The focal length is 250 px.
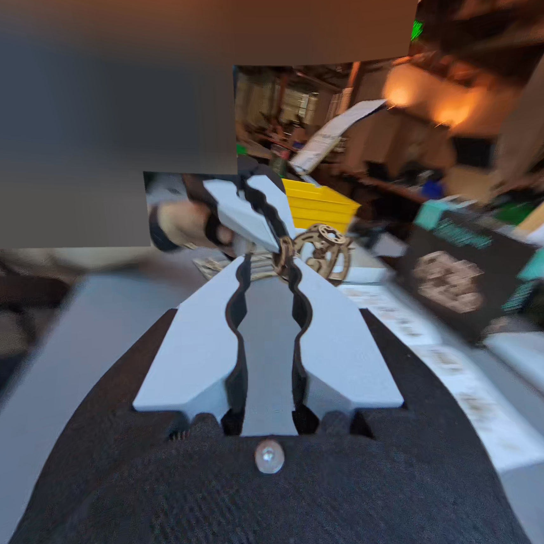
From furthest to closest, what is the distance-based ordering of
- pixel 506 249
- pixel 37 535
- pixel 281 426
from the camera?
pixel 506 249 → pixel 281 426 → pixel 37 535

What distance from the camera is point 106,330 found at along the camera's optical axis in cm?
27.9

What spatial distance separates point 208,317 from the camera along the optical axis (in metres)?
0.090

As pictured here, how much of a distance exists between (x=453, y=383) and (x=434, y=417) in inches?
12.39

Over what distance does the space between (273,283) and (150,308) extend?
7.65 inches

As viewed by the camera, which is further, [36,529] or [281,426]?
[281,426]

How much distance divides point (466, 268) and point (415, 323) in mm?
113

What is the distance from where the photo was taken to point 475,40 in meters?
4.647

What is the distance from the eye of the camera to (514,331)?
0.451 metres

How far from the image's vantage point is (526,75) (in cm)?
468.4

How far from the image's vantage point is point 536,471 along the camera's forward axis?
230mm

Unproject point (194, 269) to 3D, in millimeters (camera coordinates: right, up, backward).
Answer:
(-131, 1, -423)

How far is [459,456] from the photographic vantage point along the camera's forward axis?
52 millimetres

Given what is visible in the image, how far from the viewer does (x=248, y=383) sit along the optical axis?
0.255 m

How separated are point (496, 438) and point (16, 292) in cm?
66.5

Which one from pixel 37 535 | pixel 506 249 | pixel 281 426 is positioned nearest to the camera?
pixel 37 535

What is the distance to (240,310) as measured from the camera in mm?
106

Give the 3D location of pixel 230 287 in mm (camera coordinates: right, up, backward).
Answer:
(-18, -7, -105)

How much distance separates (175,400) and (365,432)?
0.047 m

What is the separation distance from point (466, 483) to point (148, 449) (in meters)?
0.065

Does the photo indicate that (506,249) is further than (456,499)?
Yes

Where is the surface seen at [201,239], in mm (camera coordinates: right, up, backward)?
(-86, 37, -308)
